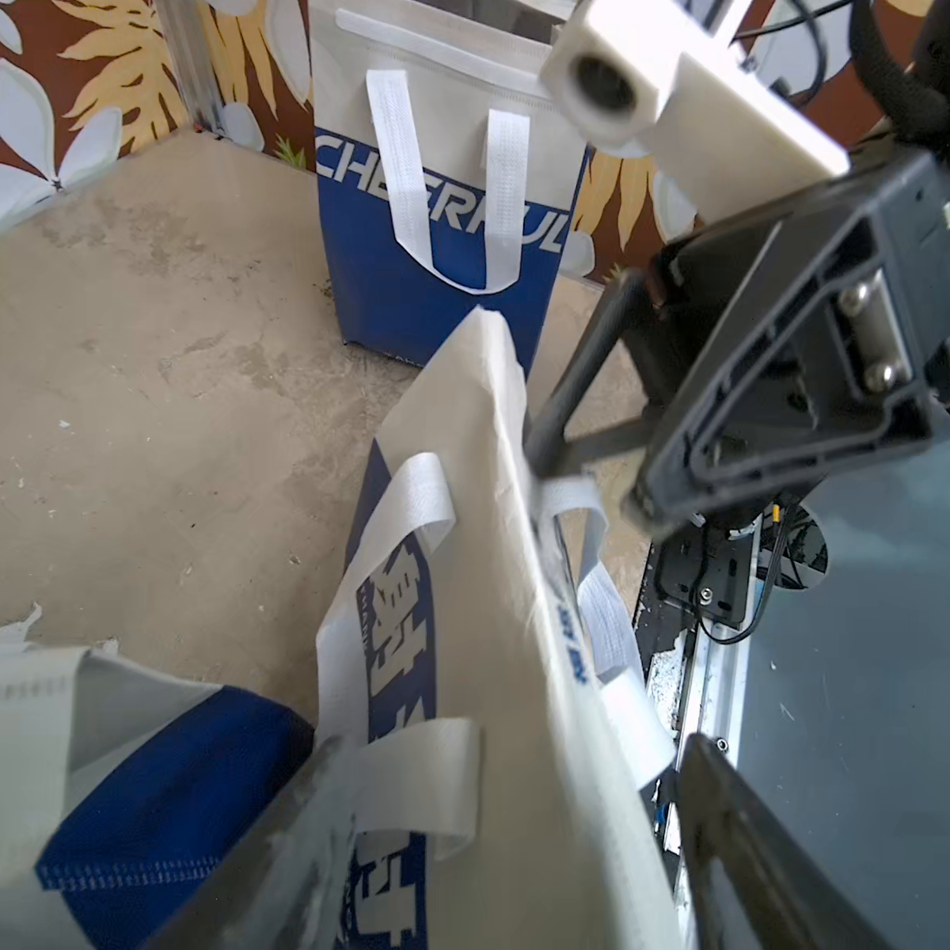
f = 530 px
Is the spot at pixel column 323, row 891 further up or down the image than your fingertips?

Down

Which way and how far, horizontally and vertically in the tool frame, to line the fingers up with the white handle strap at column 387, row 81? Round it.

Left by 8 centimetres; up by 14 centimetres

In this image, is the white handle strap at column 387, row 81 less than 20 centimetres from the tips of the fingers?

No

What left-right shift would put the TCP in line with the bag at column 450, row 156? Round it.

Left by 5 centimetres

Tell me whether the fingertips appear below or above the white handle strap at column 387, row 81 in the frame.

Below

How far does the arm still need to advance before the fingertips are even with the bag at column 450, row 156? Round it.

35 centimetres

